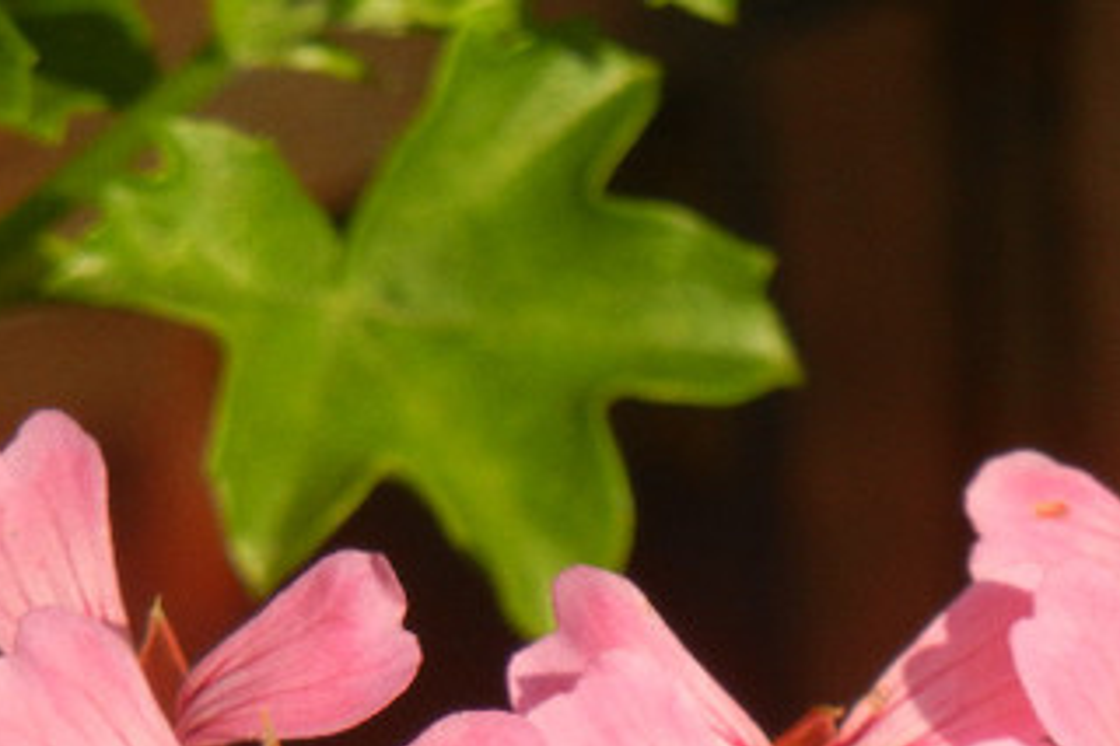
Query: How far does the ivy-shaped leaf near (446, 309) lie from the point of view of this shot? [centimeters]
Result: 30.9 centimeters.
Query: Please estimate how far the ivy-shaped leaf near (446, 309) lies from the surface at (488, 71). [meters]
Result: 0.017 meters.
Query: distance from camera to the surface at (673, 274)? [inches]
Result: 12.1 inches.
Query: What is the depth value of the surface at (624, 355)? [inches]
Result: 11.9 inches.
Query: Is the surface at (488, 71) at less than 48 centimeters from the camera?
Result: Yes.
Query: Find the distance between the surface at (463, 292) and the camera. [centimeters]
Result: 30.9 centimeters.
